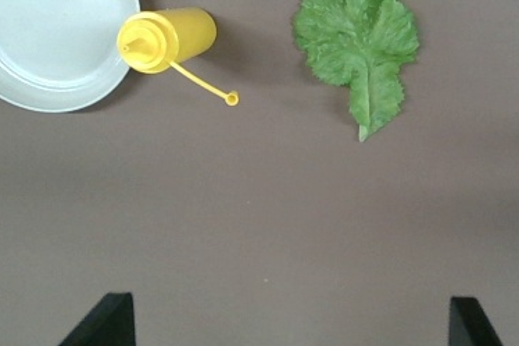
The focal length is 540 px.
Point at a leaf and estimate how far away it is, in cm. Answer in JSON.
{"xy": [354, 31], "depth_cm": 52.6}
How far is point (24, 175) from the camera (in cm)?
59.0
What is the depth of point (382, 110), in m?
0.548
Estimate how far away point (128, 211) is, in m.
0.598
